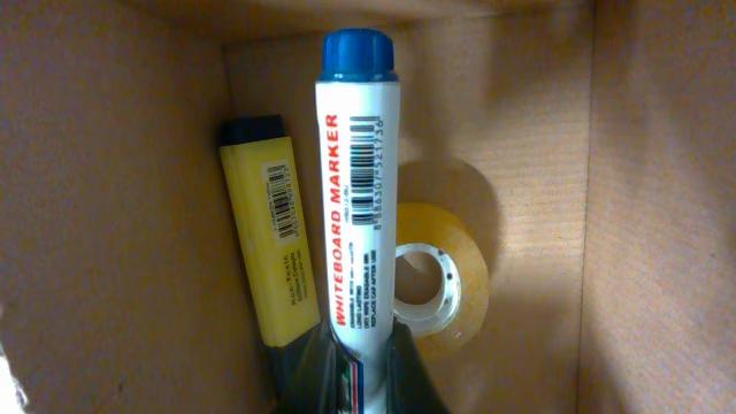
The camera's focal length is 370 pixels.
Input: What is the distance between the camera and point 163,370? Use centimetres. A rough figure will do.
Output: 10 cm
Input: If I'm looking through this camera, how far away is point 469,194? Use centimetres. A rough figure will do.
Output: 14 cm
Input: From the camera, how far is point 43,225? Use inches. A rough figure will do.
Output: 3 in
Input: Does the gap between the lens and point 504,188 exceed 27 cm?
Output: No
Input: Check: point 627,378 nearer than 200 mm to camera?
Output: Yes
